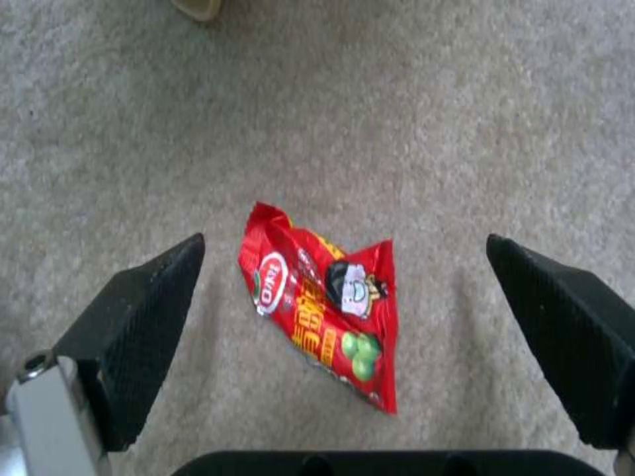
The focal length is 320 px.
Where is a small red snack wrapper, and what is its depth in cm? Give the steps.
Location: (325, 304)
Opposite edges: (246, 285), (397, 329)
Size in the image = sqrt((397 - 246)**2 + (329 - 285)**2) = 157 px
Physical size ~ 6.5 cm
Depth = focal length * physical size / size in the image = 320 * 6.5 / 157 = 13.2 cm
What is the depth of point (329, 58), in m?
0.166
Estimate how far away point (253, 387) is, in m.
0.134
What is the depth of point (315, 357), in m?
0.131
